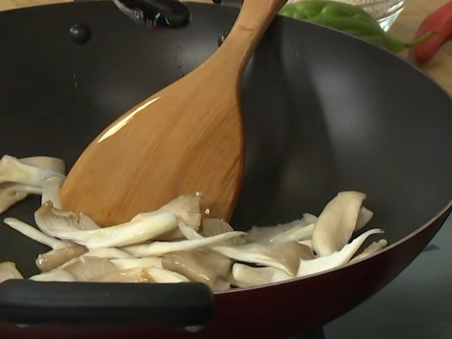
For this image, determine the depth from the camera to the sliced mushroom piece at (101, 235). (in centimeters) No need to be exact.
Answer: Approximately 105 centimeters.
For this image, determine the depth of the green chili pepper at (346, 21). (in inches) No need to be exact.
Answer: I'd estimate 50 inches.
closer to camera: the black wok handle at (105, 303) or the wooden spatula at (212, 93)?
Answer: I'd say the black wok handle.
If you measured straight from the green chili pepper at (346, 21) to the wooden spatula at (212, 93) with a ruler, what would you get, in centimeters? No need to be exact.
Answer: My estimate is 20 centimeters.
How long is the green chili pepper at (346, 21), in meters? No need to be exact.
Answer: Approximately 0.10 meters.
